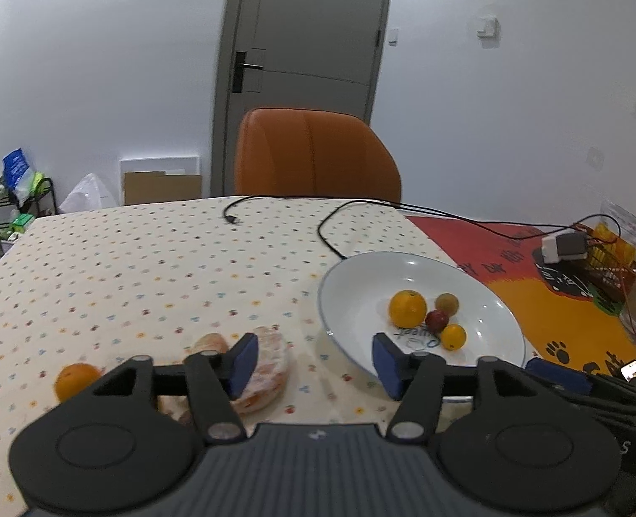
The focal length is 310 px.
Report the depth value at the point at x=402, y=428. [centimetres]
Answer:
5.9cm.
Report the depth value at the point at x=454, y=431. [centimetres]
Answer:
5.5cm.
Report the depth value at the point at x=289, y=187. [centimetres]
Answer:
68.1cm.
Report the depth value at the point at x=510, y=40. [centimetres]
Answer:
71.0cm.
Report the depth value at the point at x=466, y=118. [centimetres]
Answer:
102.2cm.
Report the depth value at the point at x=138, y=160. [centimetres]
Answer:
143.6cm.
